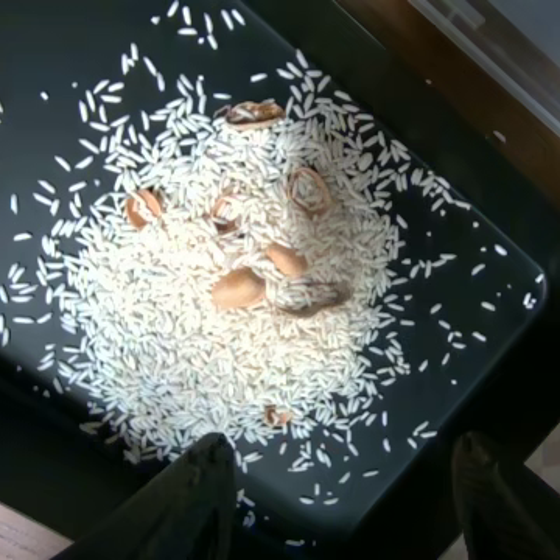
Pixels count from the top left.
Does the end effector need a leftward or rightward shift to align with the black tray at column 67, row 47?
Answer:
Left
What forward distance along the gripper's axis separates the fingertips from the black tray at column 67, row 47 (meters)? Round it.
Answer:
Approximately 0.12 m
